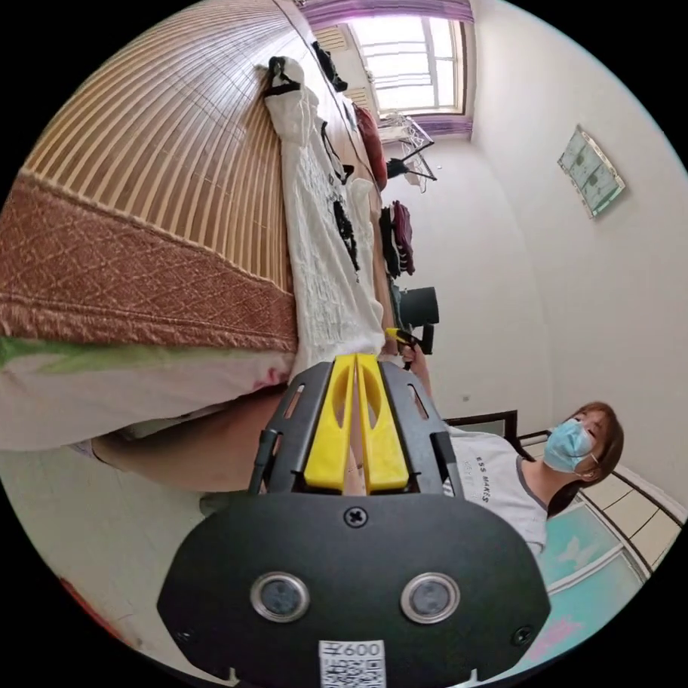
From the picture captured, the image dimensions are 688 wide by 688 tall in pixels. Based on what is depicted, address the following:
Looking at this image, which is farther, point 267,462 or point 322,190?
point 322,190

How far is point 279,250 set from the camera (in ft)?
0.796

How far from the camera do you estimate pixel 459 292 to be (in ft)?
9.564

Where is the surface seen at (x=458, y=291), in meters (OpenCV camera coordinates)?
(1.737, -0.822, 2.920)

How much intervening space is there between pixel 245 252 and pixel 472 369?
3.337 m

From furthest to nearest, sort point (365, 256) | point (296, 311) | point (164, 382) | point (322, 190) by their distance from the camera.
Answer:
point (365, 256) > point (322, 190) > point (296, 311) > point (164, 382)

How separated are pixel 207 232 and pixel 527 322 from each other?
370.8 cm

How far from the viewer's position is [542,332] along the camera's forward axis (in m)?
2.357

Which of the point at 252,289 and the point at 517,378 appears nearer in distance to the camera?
the point at 252,289

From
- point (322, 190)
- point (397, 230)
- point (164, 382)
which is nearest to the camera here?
point (164, 382)

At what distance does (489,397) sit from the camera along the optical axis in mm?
2674

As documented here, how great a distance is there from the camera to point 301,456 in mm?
67

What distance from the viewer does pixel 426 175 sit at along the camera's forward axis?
2.558m

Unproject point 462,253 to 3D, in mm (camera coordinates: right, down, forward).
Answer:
(1862, -1465, 2888)

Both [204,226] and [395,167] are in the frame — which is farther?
[395,167]

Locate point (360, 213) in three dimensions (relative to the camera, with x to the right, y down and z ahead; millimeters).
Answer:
(56, -488, 709)

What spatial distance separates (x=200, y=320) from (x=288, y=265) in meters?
0.161

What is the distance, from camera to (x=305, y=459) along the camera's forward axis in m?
0.067

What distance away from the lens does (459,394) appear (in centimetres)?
286.3

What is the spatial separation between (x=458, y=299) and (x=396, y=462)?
3412 millimetres

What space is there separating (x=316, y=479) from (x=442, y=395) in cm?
335.4

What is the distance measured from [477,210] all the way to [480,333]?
84.06 inches

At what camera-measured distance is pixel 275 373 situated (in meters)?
0.257
